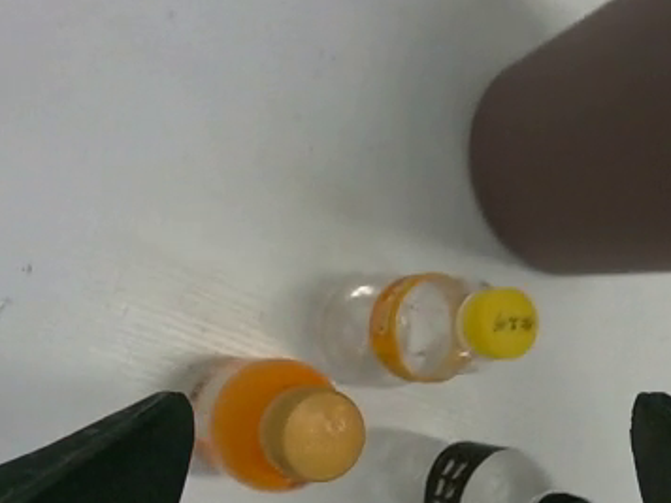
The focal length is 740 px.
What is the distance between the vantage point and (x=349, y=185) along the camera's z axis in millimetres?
451

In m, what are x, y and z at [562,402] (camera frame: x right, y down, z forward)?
(0.159, 0.106, 0.497)

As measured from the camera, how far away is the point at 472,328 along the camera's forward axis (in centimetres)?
31.3

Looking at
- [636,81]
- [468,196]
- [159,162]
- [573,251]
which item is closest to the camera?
[636,81]

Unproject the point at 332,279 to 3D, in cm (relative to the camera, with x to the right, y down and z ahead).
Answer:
(-0.1, 1.7, 43.7)

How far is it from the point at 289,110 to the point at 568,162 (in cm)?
16.2

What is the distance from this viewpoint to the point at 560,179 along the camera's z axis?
407 mm

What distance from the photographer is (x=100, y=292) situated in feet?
1.265

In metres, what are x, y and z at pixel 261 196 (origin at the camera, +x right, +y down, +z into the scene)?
(-0.040, -0.030, 0.427)

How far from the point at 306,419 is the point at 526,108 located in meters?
0.239

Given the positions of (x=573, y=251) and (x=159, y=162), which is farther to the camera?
(x=573, y=251)

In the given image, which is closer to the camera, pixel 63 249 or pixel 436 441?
pixel 63 249

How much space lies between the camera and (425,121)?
1.572 ft

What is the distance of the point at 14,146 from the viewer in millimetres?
380

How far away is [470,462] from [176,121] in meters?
0.241

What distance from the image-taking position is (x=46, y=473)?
104mm

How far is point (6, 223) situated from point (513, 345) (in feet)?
0.803

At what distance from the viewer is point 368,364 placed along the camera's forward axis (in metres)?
0.393

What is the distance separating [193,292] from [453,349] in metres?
0.147

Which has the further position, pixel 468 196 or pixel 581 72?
pixel 468 196

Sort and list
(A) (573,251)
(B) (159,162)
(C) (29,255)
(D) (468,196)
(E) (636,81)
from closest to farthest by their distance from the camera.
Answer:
(E) (636,81), (C) (29,255), (B) (159,162), (A) (573,251), (D) (468,196)

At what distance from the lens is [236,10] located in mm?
436

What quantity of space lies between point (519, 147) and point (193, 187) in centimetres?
18.8
